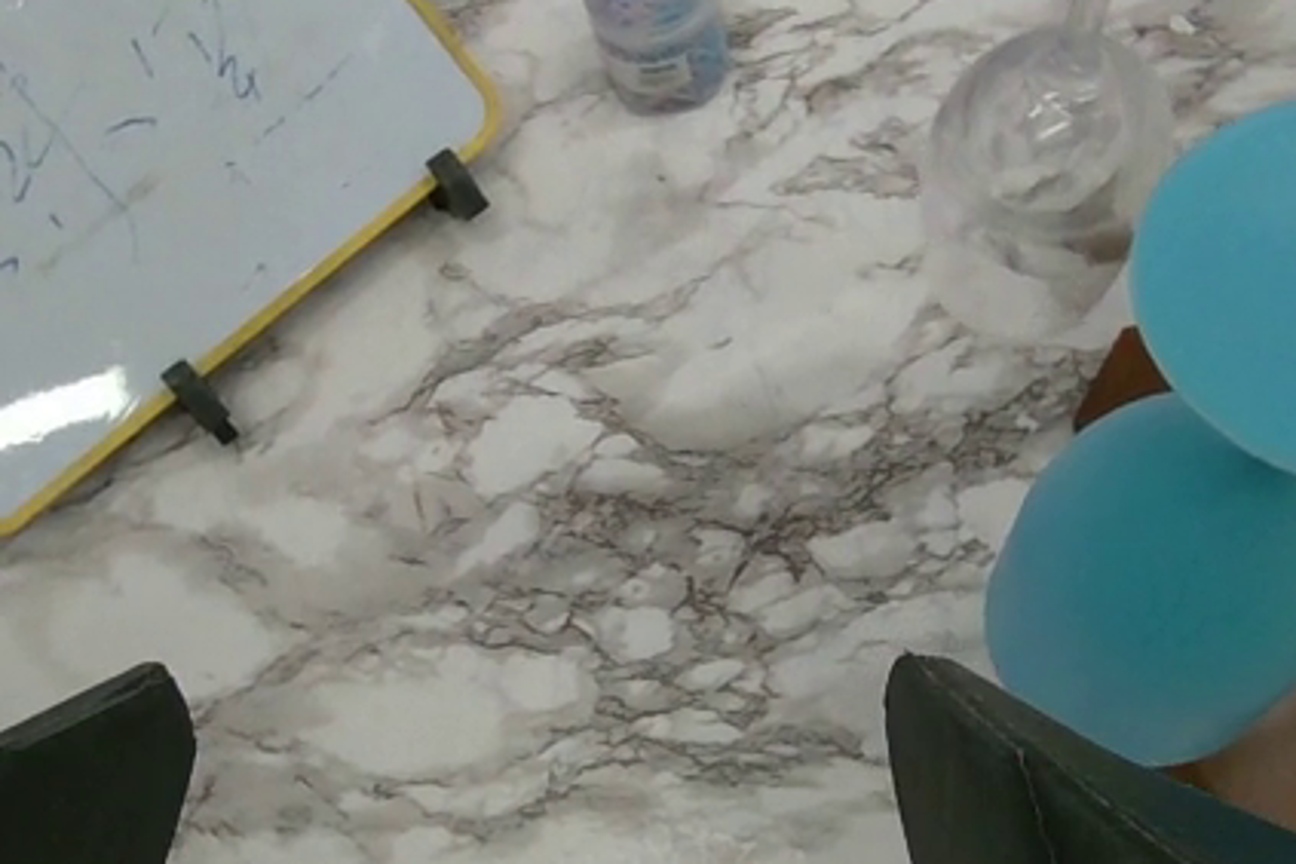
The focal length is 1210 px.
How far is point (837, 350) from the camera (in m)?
0.498
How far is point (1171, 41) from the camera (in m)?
0.520
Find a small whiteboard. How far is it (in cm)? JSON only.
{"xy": [35, 163], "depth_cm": 49.7}
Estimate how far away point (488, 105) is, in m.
0.533
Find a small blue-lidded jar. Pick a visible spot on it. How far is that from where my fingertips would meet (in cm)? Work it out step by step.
Where the fingertips would meet: pixel (534, 683), depth ≈ 14.9 cm
Small blue-lidded jar: pixel (654, 4), depth ≈ 51.6 cm
Ahead = object depth - fingertip depth = 51.6 - 14.9 = 36.7 cm
Right of the fingertips ≈ 3.3 cm
Down from the fingertips ≈ -24.7 cm
Distance = √(ahead² + right² + down²) = √(36.7² + 3.3² + (-24.7)²) = 44.4 cm
